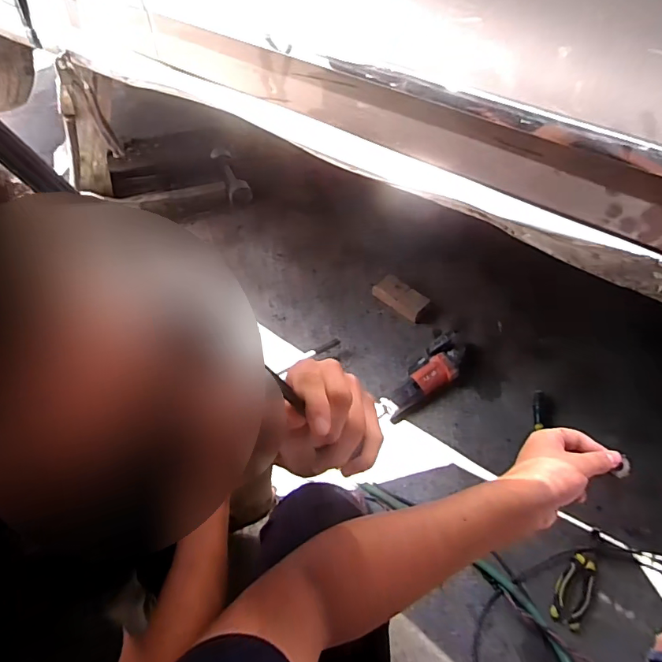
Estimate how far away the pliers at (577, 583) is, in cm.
93.7
